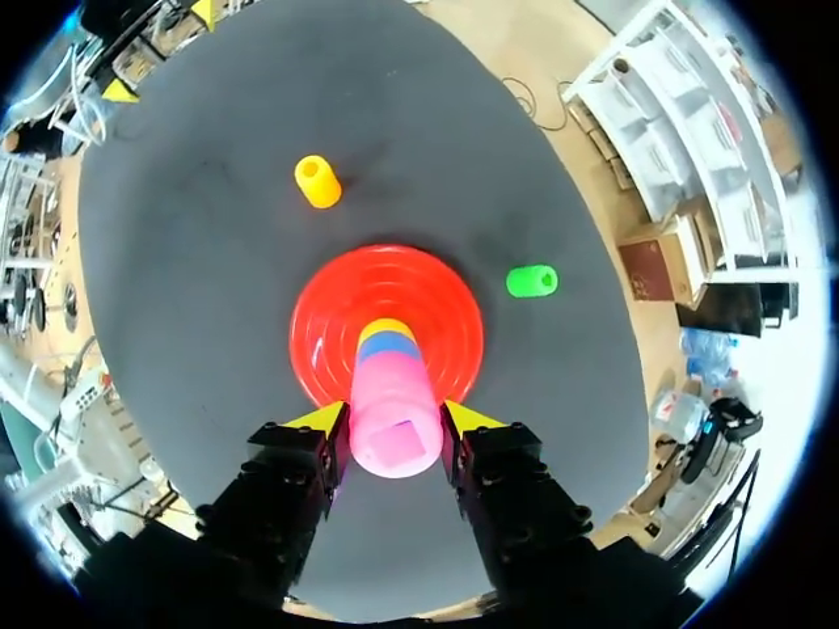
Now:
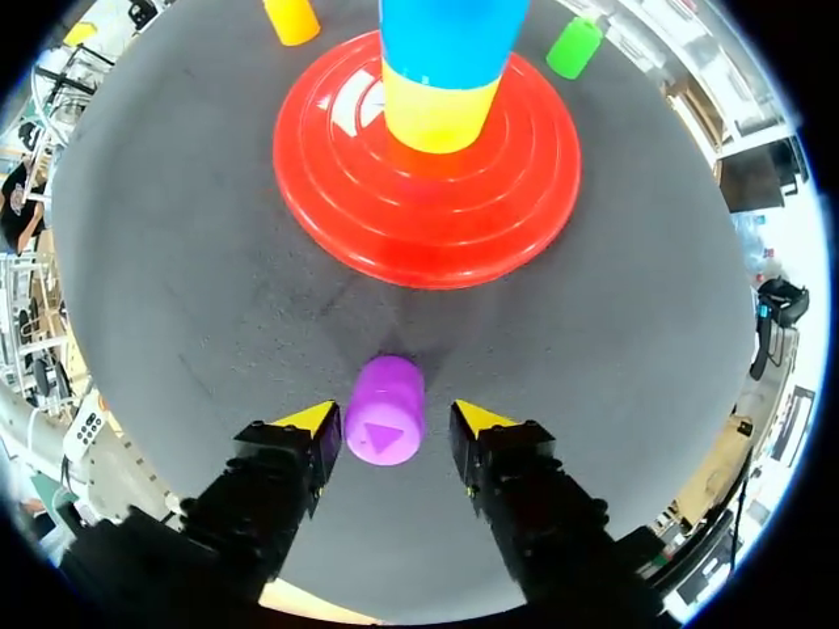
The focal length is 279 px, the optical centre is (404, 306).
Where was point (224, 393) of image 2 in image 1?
[236, 437]
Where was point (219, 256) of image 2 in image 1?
[248, 367]
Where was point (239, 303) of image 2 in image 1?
[257, 399]
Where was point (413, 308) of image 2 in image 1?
hidden
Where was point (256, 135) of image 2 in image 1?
[280, 296]
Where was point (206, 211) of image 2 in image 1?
[240, 334]
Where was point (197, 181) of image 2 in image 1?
[233, 306]
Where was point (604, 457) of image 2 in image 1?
[455, 529]
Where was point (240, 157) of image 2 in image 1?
[267, 309]
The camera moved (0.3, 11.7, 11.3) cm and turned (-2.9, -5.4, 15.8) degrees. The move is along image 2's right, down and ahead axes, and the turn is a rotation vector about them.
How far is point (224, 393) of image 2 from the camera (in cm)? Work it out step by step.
Same point in image 1: (236, 437)
Lens distortion: too large to triangulate
Estimated depth ~ 15.3 cm
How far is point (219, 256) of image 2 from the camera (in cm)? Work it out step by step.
Same point in image 1: (248, 367)
Lens distortion: too large to triangulate
Estimated depth ~ 14.3 cm
